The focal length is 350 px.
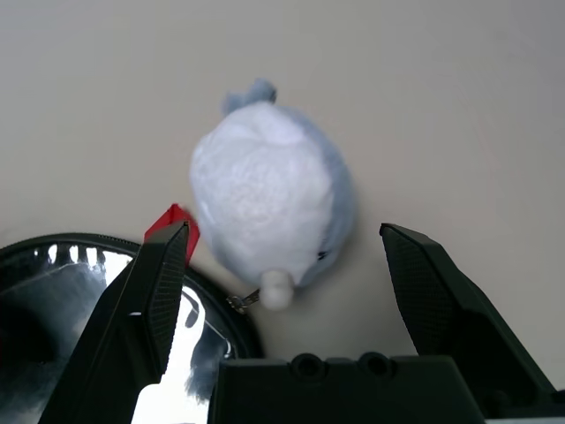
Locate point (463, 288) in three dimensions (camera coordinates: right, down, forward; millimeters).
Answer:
(48, 20, 89)

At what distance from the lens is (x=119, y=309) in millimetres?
80

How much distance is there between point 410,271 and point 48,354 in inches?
8.13

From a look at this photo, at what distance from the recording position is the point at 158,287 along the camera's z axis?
9.0cm

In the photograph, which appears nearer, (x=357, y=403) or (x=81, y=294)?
(x=357, y=403)

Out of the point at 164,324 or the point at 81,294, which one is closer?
the point at 164,324

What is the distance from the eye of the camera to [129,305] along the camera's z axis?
8.2 cm

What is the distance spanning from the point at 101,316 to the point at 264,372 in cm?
4.1

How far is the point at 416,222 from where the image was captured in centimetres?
20.3

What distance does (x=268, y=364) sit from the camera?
0.064 metres

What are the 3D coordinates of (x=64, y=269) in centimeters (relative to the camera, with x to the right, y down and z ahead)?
(-12.7, 3.5, 20.5)

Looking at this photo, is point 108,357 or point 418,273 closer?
point 108,357

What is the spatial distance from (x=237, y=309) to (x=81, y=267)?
0.095m

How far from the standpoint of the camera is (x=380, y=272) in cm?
19.9

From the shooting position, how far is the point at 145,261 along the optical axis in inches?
3.82

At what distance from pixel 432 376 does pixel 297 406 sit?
0.025 meters

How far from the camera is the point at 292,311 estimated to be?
19.6 centimetres
